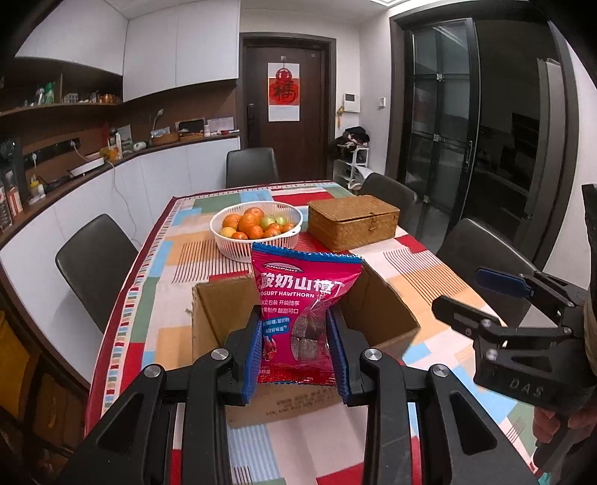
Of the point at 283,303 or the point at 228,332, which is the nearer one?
the point at 283,303

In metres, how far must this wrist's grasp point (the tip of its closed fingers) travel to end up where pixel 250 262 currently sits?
0.447

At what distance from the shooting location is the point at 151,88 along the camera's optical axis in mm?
1200

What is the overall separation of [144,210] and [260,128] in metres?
1.379

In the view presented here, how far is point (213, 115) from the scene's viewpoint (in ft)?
5.670

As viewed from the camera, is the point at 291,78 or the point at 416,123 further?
the point at 291,78

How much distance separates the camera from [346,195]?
102.8 centimetres

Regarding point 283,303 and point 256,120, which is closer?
point 283,303

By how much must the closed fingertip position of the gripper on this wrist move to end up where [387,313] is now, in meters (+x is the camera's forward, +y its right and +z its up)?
(0.144, 0.118, -0.042)

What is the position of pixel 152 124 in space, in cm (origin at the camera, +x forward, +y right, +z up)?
(157.6, -133.1, 120.1)

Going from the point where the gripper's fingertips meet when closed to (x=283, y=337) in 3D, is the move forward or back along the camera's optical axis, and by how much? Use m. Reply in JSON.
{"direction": "back", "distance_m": 0.026}

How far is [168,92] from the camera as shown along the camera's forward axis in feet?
4.717

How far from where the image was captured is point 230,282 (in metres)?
0.280

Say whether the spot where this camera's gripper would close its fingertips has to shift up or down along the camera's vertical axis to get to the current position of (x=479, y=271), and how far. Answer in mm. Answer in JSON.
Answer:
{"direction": "up", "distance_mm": 19}

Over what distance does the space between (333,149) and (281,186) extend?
55.28 inches

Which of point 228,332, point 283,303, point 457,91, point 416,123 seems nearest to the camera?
point 283,303

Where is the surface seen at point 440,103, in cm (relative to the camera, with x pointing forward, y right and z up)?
(115.3, 104.5, 109.3)

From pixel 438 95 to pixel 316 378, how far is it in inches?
74.58

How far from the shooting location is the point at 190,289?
477 millimetres

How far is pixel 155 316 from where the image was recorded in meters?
0.400

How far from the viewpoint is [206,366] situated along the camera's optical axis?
68 millimetres

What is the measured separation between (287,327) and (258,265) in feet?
0.108

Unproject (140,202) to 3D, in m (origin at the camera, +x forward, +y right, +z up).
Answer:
(1.492, -1.243, 0.409)

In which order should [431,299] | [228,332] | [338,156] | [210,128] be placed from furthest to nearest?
[338,156]
[210,128]
[431,299]
[228,332]

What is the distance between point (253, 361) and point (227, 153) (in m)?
1.760

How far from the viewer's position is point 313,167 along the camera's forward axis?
2.477 meters

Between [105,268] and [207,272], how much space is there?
1.571ft
